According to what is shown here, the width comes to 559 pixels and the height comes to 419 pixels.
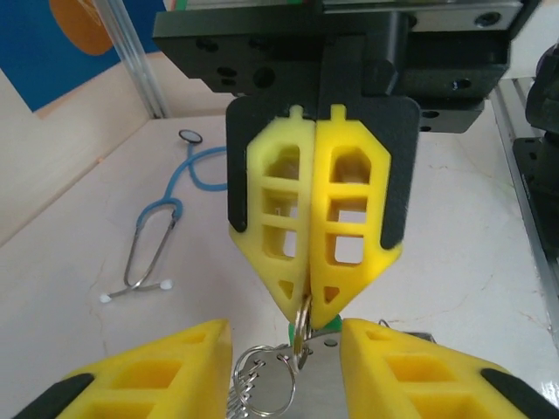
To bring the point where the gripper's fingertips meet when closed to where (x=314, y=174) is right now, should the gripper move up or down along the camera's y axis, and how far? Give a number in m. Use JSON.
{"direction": "up", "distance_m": 0.044}

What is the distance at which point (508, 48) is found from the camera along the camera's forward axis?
0.320 feet

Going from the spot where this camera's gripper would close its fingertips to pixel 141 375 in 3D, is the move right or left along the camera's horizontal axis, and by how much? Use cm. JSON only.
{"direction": "left", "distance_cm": 3.1}

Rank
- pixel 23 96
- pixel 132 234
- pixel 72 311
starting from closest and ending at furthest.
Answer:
1. pixel 72 311
2. pixel 132 234
3. pixel 23 96

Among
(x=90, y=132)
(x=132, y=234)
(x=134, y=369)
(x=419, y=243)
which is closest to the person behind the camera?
(x=134, y=369)

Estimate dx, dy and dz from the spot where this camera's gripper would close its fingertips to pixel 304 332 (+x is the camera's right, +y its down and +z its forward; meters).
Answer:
(0.006, 0.002, 0.010)

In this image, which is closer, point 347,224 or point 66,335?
point 347,224

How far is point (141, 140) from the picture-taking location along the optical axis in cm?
73.2

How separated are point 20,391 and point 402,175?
414mm

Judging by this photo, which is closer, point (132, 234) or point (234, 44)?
point (234, 44)

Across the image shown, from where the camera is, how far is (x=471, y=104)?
0.118m

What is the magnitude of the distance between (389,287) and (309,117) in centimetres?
27.4

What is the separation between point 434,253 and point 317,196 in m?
0.298

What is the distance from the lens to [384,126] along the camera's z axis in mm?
87

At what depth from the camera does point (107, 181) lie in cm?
62.1

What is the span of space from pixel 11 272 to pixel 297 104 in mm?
551

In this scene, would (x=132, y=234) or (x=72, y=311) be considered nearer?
(x=72, y=311)

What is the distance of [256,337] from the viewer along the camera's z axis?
32.0 centimetres

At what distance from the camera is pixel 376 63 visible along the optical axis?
0.086m

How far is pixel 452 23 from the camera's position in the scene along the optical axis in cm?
9.0

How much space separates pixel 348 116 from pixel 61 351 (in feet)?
1.315

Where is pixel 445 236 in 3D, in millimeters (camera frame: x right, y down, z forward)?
(176, 30, 362)

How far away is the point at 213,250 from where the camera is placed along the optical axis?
0.421 m

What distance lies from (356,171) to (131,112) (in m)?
0.826

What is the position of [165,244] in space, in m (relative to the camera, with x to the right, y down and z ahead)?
(-0.150, 0.047, 0.450)

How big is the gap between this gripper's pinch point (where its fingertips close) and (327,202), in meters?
0.038

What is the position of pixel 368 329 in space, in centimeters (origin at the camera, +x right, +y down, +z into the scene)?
(2.1, 2.9, 8.2)
